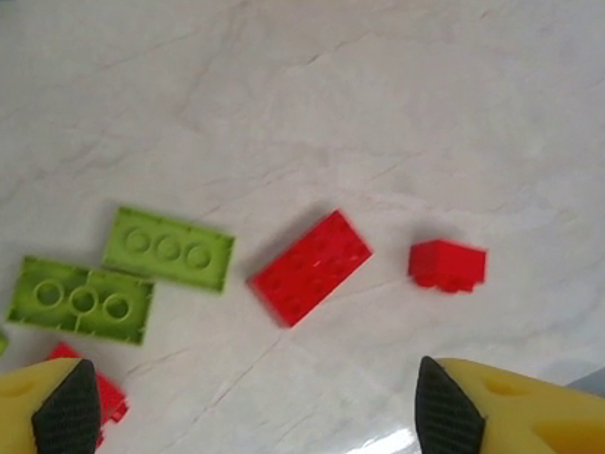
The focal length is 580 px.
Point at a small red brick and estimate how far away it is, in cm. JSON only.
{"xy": [447, 265], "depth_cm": 31.6}
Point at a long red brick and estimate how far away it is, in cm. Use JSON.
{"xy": [309, 268], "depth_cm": 30.8}
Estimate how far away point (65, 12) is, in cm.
32.7
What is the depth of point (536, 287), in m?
0.362
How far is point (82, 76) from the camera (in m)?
0.320
